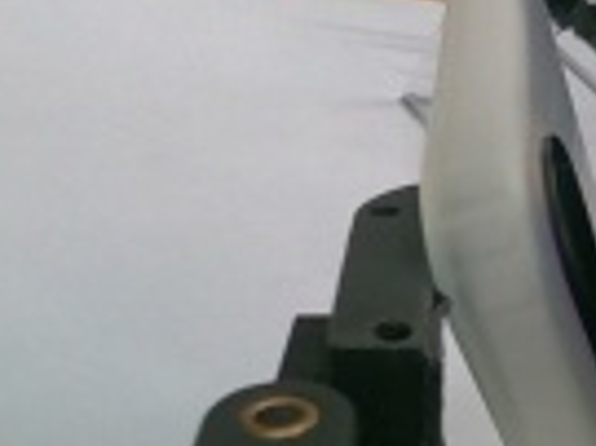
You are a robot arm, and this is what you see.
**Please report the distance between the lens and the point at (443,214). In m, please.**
Approx. 0.084 m

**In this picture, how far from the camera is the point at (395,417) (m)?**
Approx. 0.077 m

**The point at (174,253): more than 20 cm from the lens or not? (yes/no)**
Yes

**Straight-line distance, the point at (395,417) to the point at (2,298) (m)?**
Approx. 0.200 m

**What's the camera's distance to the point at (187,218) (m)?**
Approx. 0.318 m

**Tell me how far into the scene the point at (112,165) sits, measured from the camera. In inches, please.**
Approx. 12.7 in

